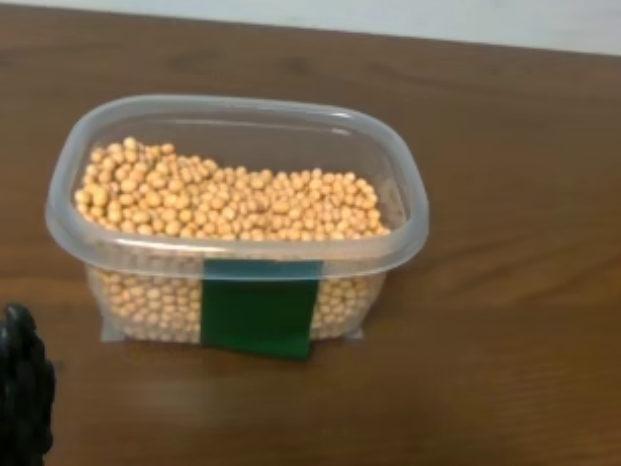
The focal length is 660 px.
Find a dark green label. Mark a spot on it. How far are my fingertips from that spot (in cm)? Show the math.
Where the fingertips would meet: at (362, 383), depth ≈ 9.5 cm
Dark green label: at (255, 321), depth ≈ 27.9 cm
Forward = object depth − fingertip depth = 27.9 − 9.5 = 18.4 cm
Right of the fingertips ≈ -4.6 cm
Down from the fingertips ≈ 4.1 cm
Total distance = √(forward² + right² + down²) = √(18.4² + (-4.6)² + 4.1²) = 19.4 cm
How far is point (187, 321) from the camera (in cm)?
27.7
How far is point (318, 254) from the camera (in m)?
0.259
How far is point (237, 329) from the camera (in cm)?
28.2
